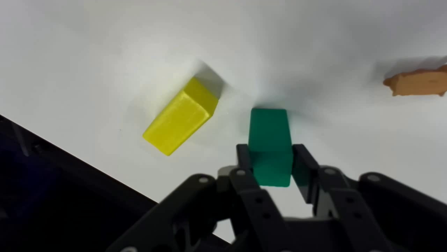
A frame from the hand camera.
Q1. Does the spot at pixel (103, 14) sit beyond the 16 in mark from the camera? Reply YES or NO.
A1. NO

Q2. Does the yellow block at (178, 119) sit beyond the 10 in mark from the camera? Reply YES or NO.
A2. NO

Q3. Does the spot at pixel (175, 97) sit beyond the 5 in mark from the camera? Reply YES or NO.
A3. YES

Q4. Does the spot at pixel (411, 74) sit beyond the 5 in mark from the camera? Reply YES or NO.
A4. YES

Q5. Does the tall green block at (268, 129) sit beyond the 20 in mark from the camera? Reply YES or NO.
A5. NO

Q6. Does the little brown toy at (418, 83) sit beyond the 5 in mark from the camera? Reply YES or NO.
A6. YES

